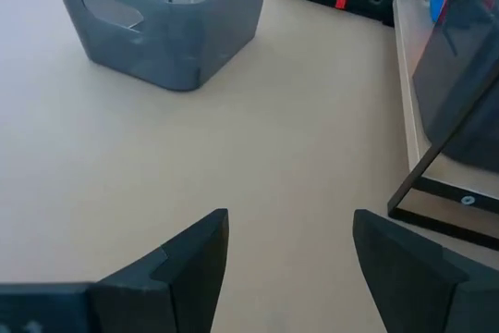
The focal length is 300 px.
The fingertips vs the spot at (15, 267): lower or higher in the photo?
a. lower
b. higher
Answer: b.
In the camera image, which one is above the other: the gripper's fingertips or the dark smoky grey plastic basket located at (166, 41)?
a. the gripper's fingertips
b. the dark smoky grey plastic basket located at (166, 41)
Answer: b.
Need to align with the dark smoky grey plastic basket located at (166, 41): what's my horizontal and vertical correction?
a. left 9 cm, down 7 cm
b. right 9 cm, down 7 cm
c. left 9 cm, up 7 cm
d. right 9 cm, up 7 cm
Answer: c.
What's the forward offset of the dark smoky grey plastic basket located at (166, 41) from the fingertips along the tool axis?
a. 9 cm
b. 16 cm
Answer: b.
